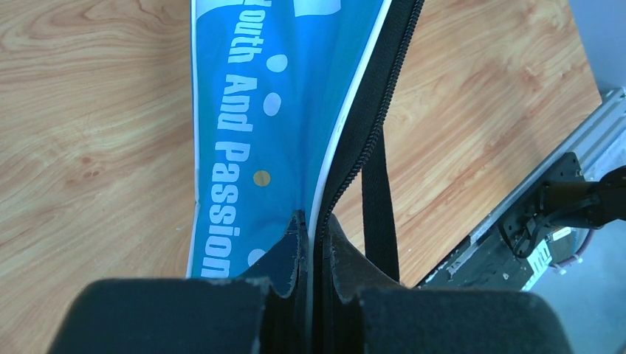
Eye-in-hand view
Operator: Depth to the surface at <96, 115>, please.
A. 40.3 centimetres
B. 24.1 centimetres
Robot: B
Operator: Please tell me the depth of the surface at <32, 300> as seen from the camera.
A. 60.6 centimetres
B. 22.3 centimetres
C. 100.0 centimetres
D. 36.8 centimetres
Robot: B
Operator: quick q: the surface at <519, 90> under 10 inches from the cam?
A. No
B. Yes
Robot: A
